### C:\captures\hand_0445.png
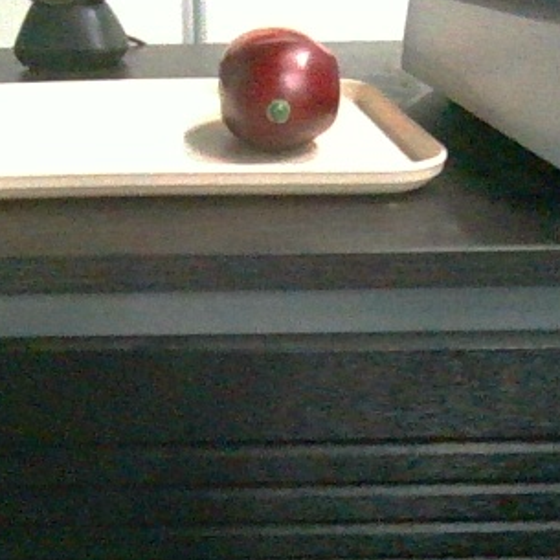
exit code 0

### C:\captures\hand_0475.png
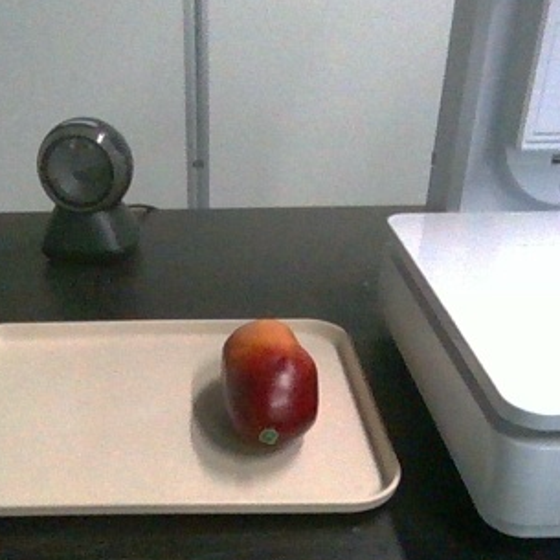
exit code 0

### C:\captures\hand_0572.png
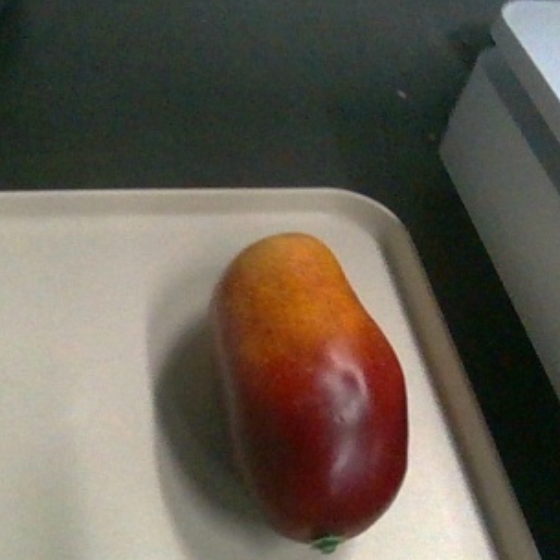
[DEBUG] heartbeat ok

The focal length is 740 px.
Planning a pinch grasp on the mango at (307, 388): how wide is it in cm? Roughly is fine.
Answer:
Approximately 6cm.
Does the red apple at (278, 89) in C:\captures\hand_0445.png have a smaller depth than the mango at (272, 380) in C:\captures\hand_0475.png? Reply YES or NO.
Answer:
YES.
